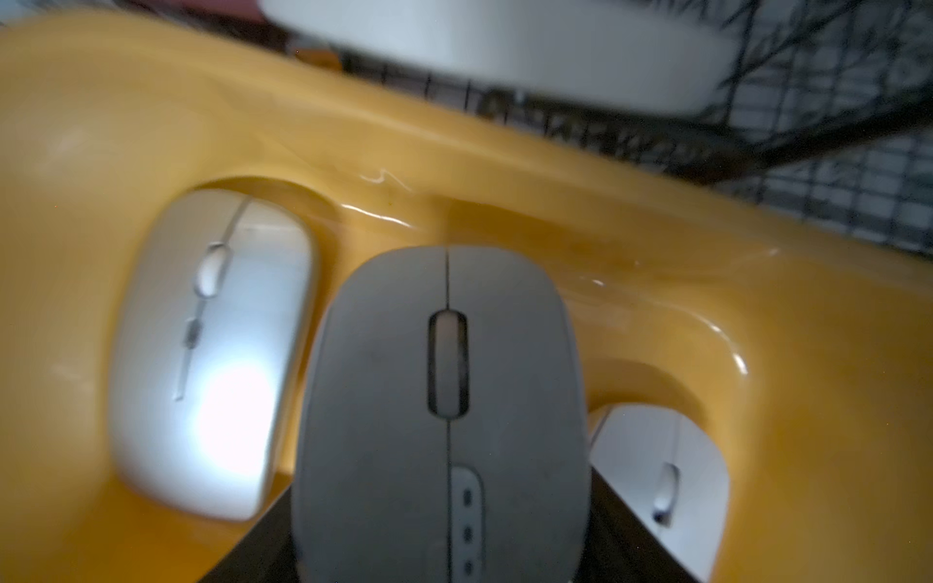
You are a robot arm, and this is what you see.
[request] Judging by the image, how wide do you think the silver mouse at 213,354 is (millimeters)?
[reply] Best guess: 54 mm.
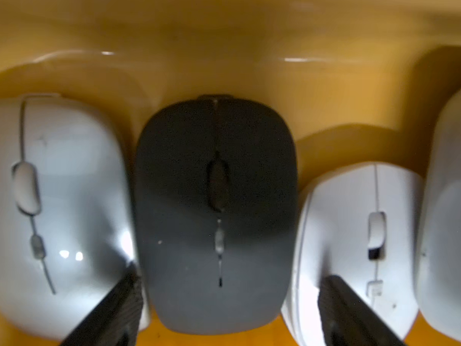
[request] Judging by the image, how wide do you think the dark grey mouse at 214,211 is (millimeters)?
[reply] Best guess: 53 mm.
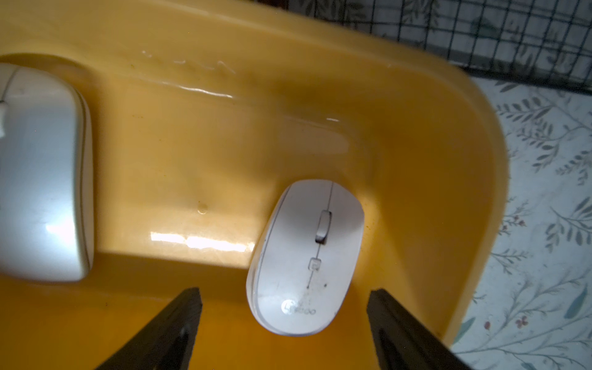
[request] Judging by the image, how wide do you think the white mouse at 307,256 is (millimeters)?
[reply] Best guess: 58 mm.
